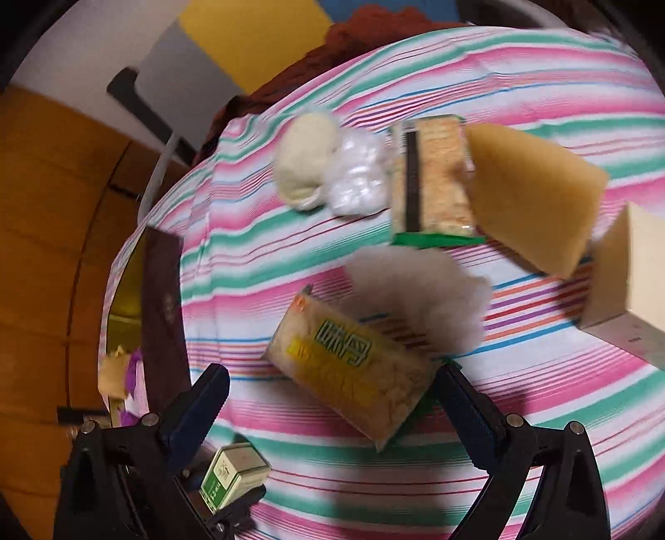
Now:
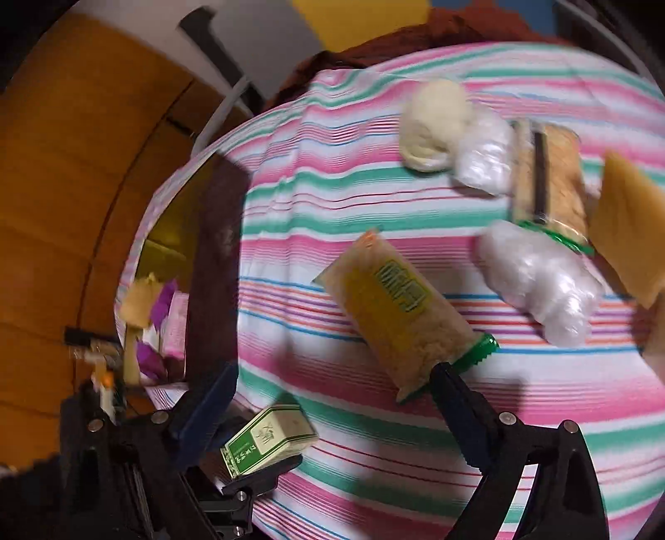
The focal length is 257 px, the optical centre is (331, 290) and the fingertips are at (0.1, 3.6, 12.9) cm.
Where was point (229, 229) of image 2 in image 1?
[168, 297]
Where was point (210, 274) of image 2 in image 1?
[162, 341]
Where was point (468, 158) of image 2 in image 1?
[336, 189]
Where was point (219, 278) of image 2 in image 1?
[168, 344]
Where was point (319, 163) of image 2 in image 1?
[228, 221]
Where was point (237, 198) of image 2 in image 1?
[174, 264]
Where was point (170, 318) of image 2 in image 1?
[138, 386]
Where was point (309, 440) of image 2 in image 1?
[261, 472]
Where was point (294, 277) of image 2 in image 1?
[221, 333]
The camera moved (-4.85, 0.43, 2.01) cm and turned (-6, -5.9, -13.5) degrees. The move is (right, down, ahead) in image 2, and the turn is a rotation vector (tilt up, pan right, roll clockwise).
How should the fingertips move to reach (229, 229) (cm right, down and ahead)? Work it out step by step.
Same point in image 1: (168, 297)
Lens distortion: too large to triangulate
Estimated depth ≈ 25.1 cm
Right of the camera ≈ -10.9 cm
Down from the camera ≈ -6.5 cm
From the fingertips = (right, down, depth) - fingertips = (-10.9, -6.5, 25.1) - (0.1, 3.6, 12.9) = (-11.0, -10.1, 12.2) cm
Between the fingers? no
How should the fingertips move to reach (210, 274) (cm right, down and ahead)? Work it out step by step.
Same point in image 1: (162, 341)
Lens distortion: too large to triangulate
Estimated depth ≈ 21.4 cm
Right of the camera ≈ -10.9 cm
Down from the camera ≈ -1.5 cm
From the fingertips = (right, down, depth) - fingertips = (-10.9, -1.5, 21.4) - (0.1, 3.6, 12.9) = (-11.0, -5.1, 8.5) cm
Between the fingers? no
